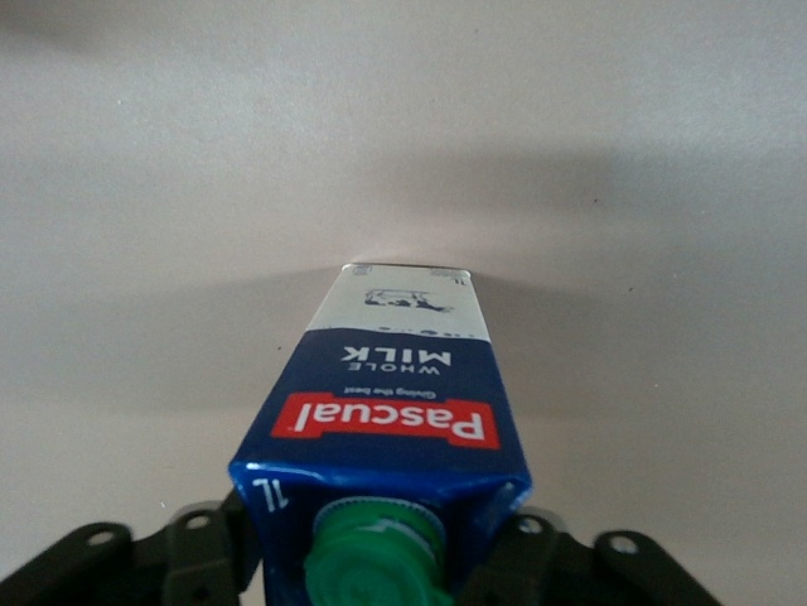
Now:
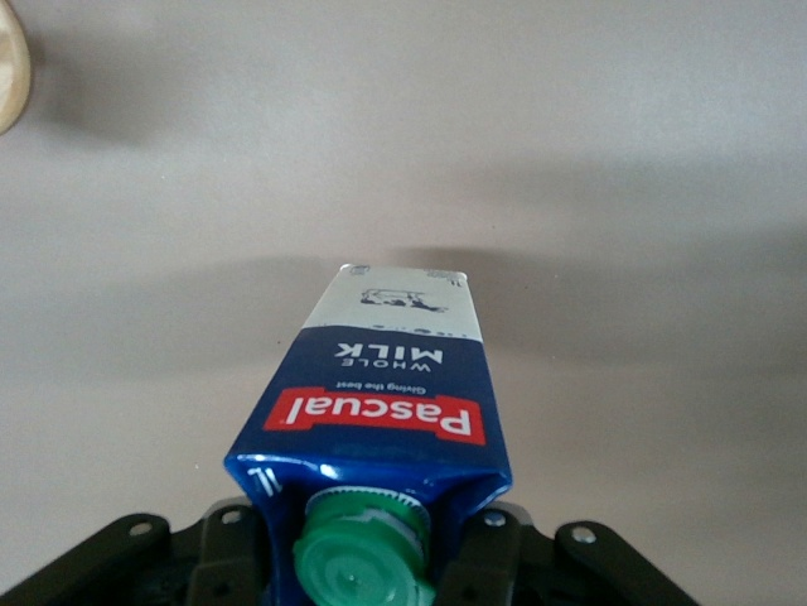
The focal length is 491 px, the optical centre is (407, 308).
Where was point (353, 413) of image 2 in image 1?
moved
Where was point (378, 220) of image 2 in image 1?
[431, 181]
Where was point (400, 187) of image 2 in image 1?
[466, 134]
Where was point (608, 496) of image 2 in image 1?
[701, 565]
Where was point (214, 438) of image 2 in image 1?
[186, 470]
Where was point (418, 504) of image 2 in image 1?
moved
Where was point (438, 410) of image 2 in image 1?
moved
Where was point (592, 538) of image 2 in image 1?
on the gripper
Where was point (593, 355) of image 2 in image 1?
[709, 385]
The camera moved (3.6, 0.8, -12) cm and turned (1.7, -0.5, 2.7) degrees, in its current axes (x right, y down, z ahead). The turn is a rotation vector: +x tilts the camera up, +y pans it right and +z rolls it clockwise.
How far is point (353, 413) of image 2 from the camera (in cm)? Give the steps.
In image 1: it moved, so can't triangulate
Depth ≈ 13.6 cm
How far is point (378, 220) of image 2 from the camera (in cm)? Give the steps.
In image 1: (431, 181)
Lens distortion: small
Without the rotation = (431, 181) rotated by (-1.7, 0.5, -2.7) degrees = (429, 195)
Parallax in x = 429 - 378 = 51 px
Pixels from centre = 429 - 407 = 22 px
Depth = (focal length × move right - pixels from centre × move ahead) / parallax = (491 × 3.6 - 22 × (-12)) / 51 = (1767.6 - (-264)) / 51 = 2031.6 / 51 = 39.8 cm
